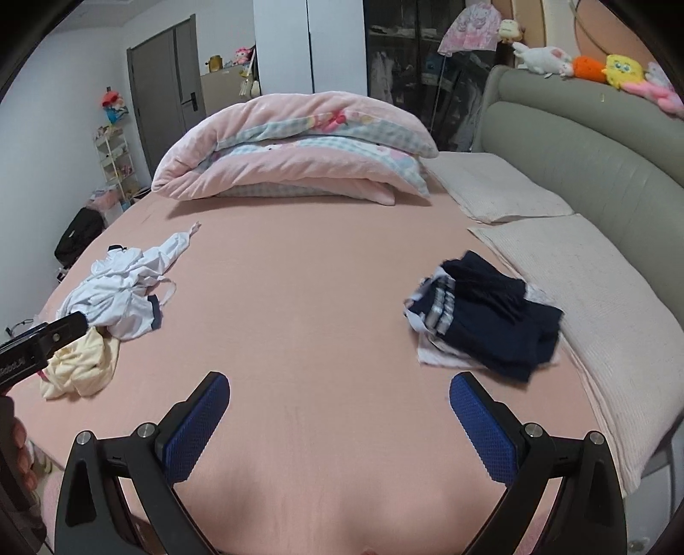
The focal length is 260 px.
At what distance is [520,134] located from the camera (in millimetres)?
774

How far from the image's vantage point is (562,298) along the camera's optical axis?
38.3 centimetres

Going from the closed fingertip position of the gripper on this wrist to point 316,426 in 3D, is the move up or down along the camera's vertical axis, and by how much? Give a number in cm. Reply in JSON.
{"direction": "down", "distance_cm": 12.8}

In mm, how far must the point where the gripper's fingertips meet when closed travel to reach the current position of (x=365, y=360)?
255

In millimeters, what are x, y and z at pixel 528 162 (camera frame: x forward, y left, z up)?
(777, -767, 552)

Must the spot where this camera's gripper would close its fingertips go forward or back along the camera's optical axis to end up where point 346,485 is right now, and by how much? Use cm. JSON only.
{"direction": "forward", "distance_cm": 11.9}

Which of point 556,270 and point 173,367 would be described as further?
point 556,270

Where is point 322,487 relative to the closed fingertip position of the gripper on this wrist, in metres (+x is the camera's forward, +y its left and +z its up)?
(0.118, 0.023, -0.184)

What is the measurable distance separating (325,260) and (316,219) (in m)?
0.188

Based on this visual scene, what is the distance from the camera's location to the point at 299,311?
45.3 cm

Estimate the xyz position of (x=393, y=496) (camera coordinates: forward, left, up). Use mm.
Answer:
(235, -60, -228)

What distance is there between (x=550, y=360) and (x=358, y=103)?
767 mm

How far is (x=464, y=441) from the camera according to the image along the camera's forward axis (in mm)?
272

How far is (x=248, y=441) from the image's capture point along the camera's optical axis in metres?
0.289

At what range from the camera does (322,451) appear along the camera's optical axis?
0.281m

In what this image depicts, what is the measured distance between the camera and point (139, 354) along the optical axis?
0.385m

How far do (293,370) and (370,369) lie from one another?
0.360 feet

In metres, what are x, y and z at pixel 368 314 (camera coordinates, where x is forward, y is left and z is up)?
(0.440, -0.045, -0.030)

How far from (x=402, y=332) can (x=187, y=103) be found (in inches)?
111.75

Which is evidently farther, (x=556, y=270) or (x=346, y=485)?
(x=556, y=270)

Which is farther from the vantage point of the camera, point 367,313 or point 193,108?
point 193,108

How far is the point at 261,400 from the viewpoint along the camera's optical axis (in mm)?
334

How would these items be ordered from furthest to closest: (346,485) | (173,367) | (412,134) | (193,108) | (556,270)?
(193,108) → (412,134) → (556,270) → (173,367) → (346,485)

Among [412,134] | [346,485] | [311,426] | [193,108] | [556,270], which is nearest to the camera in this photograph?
[346,485]

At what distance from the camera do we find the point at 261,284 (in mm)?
508

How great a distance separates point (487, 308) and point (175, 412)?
37.3cm

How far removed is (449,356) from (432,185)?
2.370 feet
